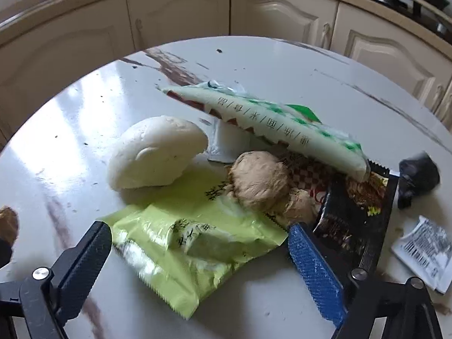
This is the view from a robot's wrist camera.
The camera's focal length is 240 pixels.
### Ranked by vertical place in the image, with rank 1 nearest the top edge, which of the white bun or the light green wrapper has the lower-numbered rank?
The white bun

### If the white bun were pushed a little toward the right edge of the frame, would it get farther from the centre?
No

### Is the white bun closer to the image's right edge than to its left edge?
No

